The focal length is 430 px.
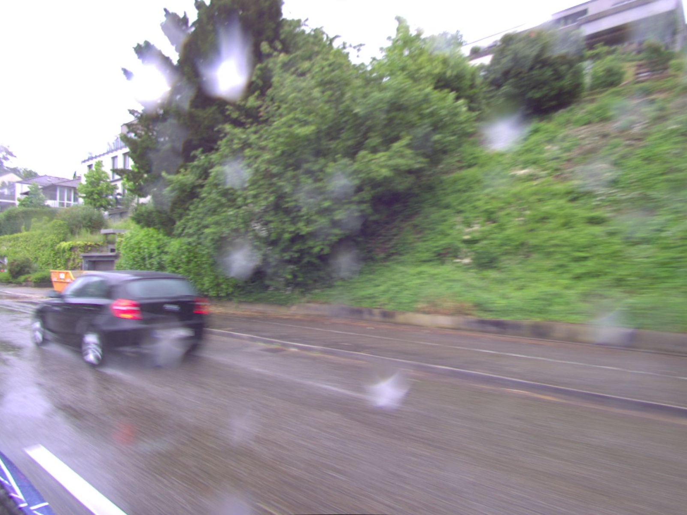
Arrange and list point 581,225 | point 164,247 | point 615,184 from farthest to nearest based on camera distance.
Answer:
1. point 164,247
2. point 615,184
3. point 581,225

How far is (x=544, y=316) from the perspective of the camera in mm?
8305

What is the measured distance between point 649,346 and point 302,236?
27.8ft

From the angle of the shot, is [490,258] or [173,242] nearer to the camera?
[490,258]

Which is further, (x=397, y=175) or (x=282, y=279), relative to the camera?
(x=282, y=279)

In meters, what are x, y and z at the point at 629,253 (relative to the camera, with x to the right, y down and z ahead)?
(6.59, -0.09, 9.86)

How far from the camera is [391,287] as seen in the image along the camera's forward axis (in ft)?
37.0

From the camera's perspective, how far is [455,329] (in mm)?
9236

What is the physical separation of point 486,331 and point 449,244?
4.31 m

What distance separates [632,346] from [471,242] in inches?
237

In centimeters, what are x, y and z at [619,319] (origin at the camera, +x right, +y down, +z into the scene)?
(478, 104, 742)

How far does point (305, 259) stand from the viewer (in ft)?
39.2

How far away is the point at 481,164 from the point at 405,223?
12.5ft

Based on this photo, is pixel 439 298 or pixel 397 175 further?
pixel 397 175

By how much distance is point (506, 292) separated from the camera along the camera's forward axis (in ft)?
31.3

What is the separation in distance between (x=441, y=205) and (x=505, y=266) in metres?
4.50

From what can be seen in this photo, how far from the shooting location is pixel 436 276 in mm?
11153

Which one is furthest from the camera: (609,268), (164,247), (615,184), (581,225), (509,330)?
(164,247)

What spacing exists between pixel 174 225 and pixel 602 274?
47.4 feet

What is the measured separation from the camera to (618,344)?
7316mm

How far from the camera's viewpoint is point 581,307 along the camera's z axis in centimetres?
821

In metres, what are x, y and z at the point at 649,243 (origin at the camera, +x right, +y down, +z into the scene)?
(7.11, -0.31, 9.96)

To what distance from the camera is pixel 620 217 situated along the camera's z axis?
11.2 m
